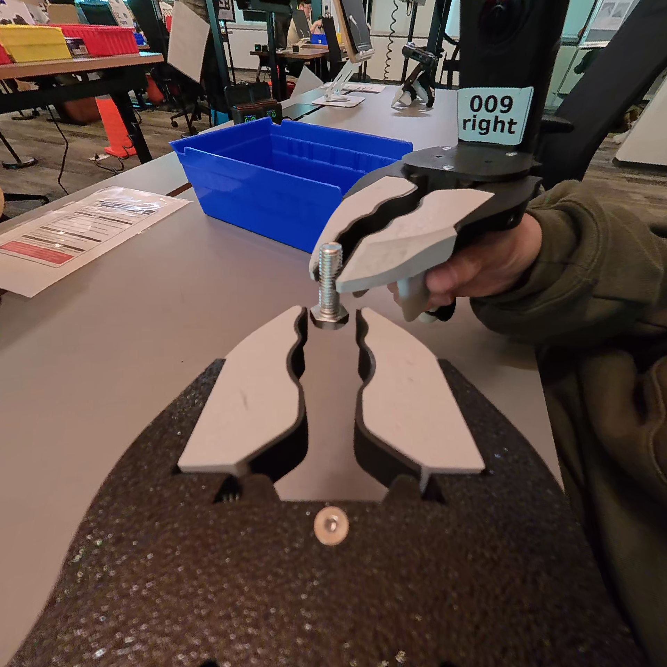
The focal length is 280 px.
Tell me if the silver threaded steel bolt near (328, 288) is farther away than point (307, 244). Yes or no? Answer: no
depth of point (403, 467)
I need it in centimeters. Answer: 6.5 cm
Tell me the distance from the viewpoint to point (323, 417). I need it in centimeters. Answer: 23.1 cm
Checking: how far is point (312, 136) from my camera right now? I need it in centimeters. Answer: 48.5 cm
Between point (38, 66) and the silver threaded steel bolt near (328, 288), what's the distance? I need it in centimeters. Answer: 196.9 cm
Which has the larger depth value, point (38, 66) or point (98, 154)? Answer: point (98, 154)
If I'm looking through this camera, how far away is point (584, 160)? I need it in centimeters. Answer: 83.5 cm
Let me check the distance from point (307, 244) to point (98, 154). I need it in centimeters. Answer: 365.9 cm
